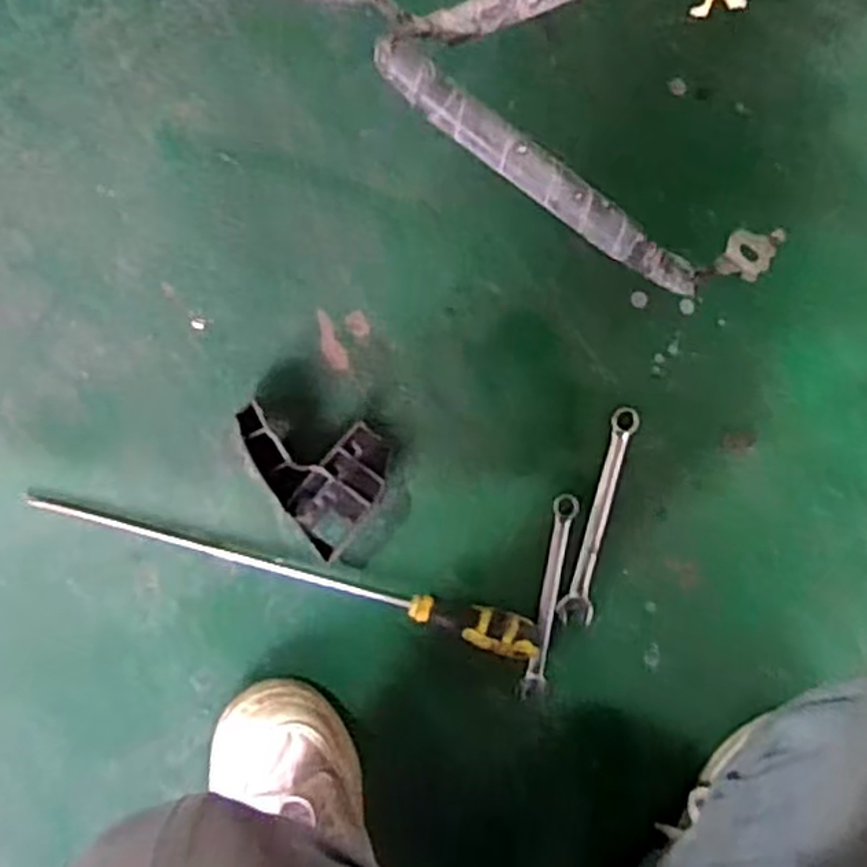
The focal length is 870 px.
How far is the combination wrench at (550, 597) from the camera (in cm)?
69.9
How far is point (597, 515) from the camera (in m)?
0.706
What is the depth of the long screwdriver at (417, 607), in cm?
65.5
